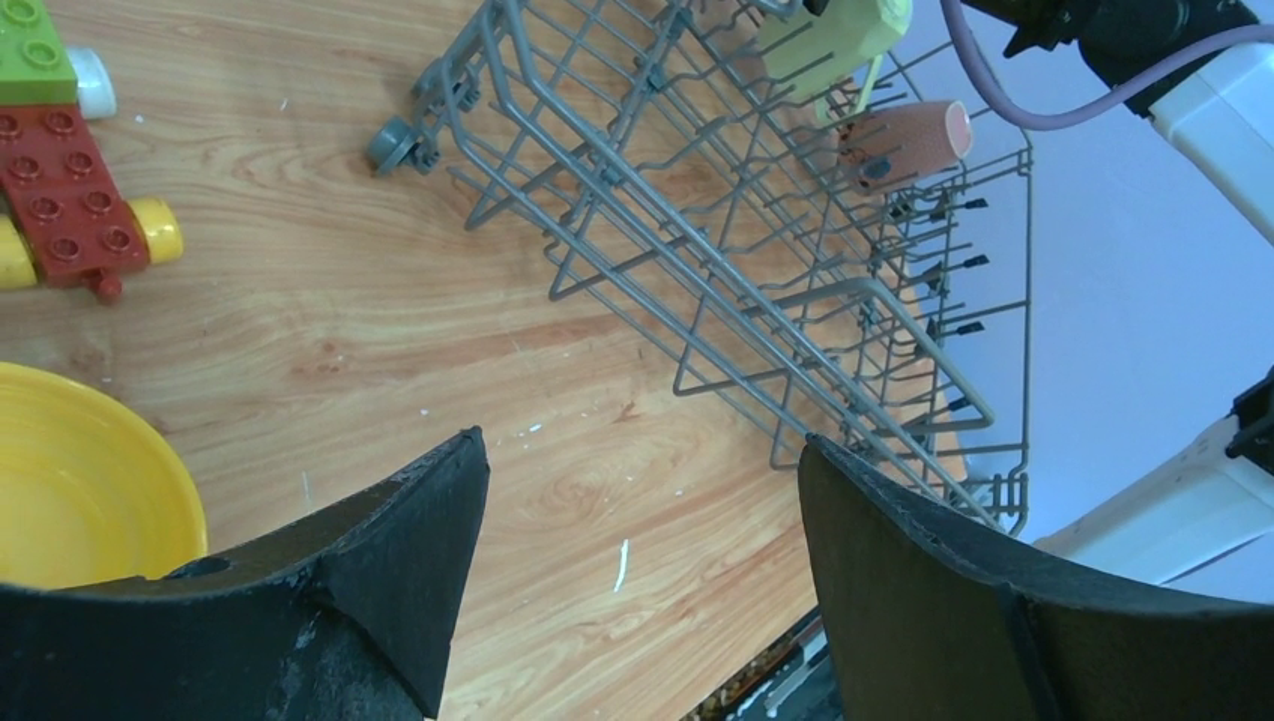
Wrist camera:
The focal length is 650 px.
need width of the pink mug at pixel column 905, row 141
Approximately 2.8 inches.
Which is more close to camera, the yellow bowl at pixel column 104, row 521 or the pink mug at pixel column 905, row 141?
The closer one is the yellow bowl.
